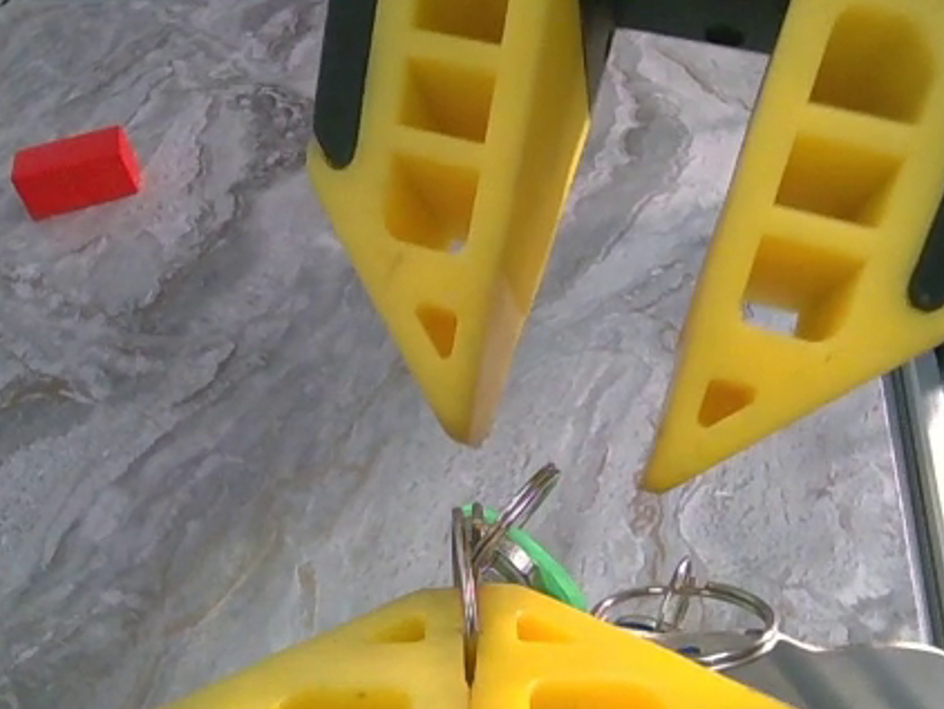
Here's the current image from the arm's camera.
> From the jaws, how far left or right is the red rectangular block seen at (x=90, y=168)?
202 mm to the left.
> Is the gripper going to be short of the red rectangular block seen at (x=90, y=168) even after moving 170 mm in the direction it points?
Yes.
